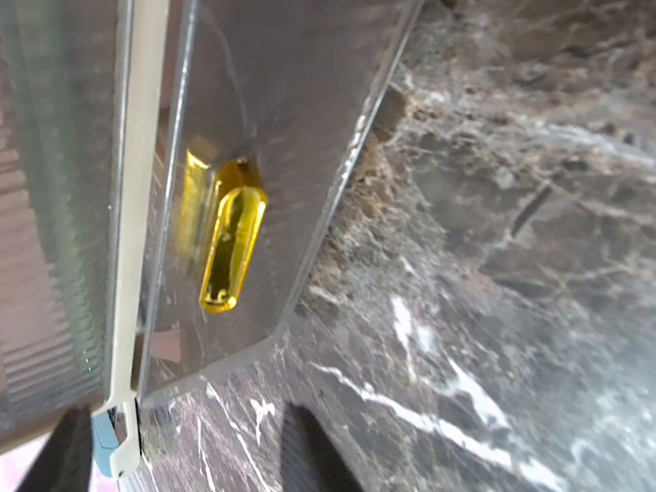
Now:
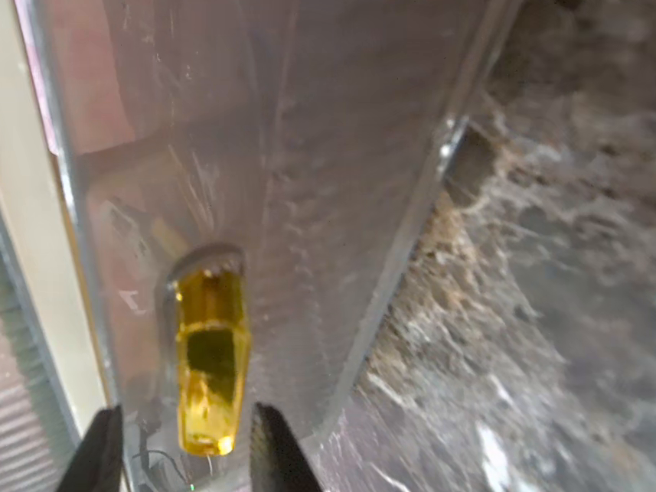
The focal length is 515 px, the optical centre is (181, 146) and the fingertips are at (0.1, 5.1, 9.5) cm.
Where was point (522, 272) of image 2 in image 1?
[421, 178]
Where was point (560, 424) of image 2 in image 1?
[443, 275]
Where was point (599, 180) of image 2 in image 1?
[465, 110]
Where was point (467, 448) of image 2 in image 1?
[383, 317]
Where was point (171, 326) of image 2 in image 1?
[211, 202]
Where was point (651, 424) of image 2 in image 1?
[492, 256]
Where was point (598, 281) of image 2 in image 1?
[465, 173]
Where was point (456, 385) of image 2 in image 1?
[377, 272]
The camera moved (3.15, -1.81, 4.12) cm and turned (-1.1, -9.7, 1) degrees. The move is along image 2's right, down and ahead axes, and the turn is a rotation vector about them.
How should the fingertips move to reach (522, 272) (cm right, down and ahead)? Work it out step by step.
Match in image 1: (421, 178)
Lens distortion: small
Without the rotation = (421, 178) rotated by (1.1, 9.7, -1) degrees = (538, 165)
Parallax in y = 165 − 272 = -107 px
Pixels from centre = 165 − 146 = 19 px
Depth = (focal length × move down − pixels from centre × move ahead) ÷ parallax = (515 × (-1.81) − 19 × 4.12) ÷ (-107) = (-932.15 − 78.28) ÷ (-107) = -1010.43 ÷ (-107) = 9.4 cm
Right of the camera = (x − centre x) × depth ÷ focal length = (522 − 181) × 9.4 ÷ 515 = 6.2 cm
Down from the camera = (y − centre y) × depth ÷ focal length = (272 − 146) × 9.4 ÷ 515 = 2.3 cm
Offset = (right, down, depth) − fingertips = (6.2, 2.3, 9.4) − (0.1, 5.1, 9.5) = (6.1, -2.8, -0.1) cm
Would the fingertips close on that exact spot? no
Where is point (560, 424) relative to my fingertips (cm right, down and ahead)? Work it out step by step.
Match in image 1: (443, 275)
Lens distortion: small
Without the rotation = (443, 275) rotated by (1.1, 9.7, -1) degrees = (565, 272)
Parallax in y = 272 − 424 = -152 px
Pixels from centre = 272 − 146 = 126 px
Depth = (focal length × move down − pixels from centre × move ahead) ÷ parallax = (515 × (-1.81) − 126 × 4.12) ÷ (-152) = (-932.15 − 519.12) ÷ (-152) = -1451.27 ÷ (-152) = 9.5 cm
Right of the camera ≈ 7.1 cm
Down from the camera ≈ 4.8 cm
Offset = (right, down, depth) − fingertips = (7.1, 4.8, 9.5) − (0.1, 5.1, 9.5) = (7.0, -0.3, 0.0) cm
Would the fingertips close on that exact spot? no
